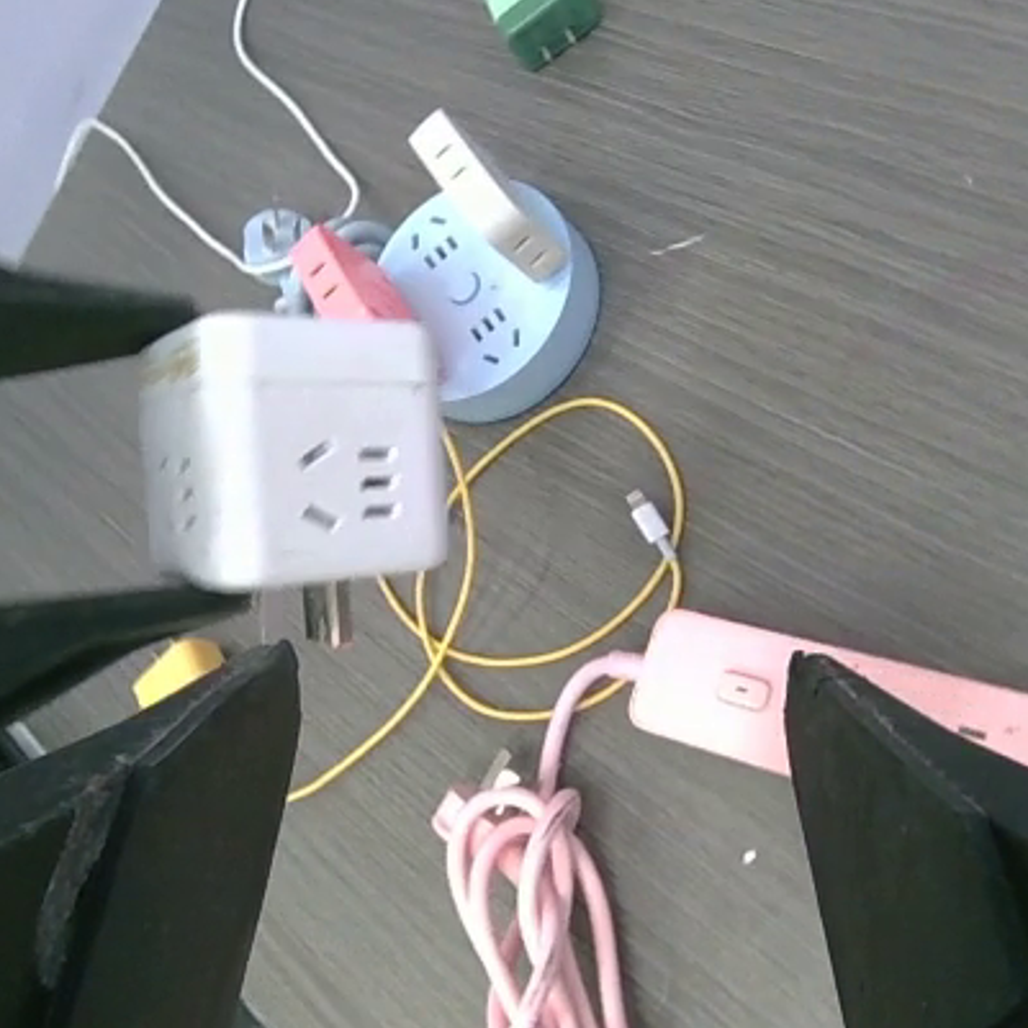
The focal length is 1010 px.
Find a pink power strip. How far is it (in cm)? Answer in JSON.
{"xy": [1013, 733], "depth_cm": 29.0}
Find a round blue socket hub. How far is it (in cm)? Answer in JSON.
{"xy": [479, 294], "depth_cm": 41.6}
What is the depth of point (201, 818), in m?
0.112
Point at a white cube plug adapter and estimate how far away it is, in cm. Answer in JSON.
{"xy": [296, 448], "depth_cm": 21.0}
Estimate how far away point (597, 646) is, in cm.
39.1
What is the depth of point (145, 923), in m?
0.097
